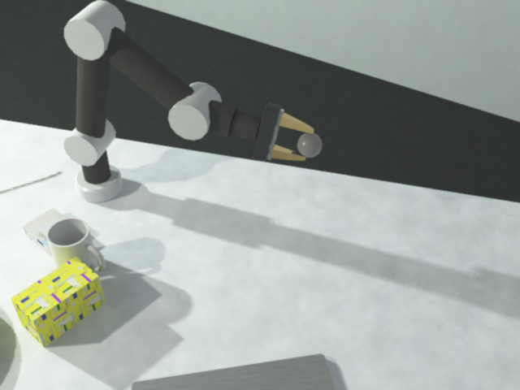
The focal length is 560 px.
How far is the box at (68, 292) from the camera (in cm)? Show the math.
Actual size ≈ 14.2 cm
Edges: (22, 326), (95, 273)
Size in pixels = √((95 - 22)² + (326 - 273)²) = 90 px
Depth = focal length · actual size / size in pixels = 560 · 14.2 / 90 = 88.4 cm
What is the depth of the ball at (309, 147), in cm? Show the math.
Actual size ≈ 4.0 cm
Edges: (309, 133), (309, 157)
Size in pixels = 157 - 133 = 24 px
Depth = focal length · actual size / size in pixels = 560 · 4.0 / 24 = 93.3 cm
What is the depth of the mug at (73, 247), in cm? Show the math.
Actual size ≈ 7.0 cm
Edges: (52, 255), (92, 241)
Size in pixels = √((92 - 52)² + (255 - 241)²) = 42 px
Depth = focal length · actual size / size in pixels = 560 · 7.0 / 42 = 93.3 cm
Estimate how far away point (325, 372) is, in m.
0.883
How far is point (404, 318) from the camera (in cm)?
98.0
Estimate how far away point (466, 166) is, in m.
2.569
